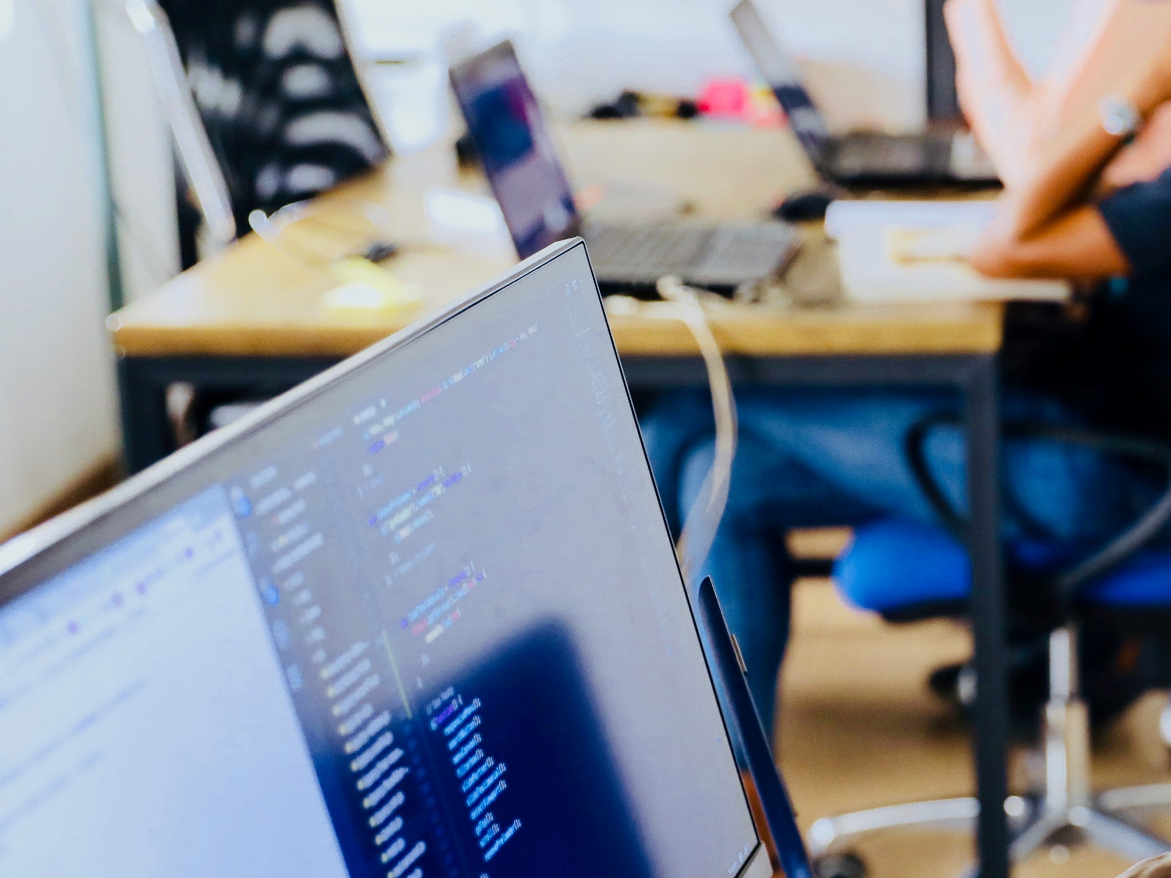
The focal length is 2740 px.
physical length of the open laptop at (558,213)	0.39 meters.
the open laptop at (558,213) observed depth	2.83 meters.
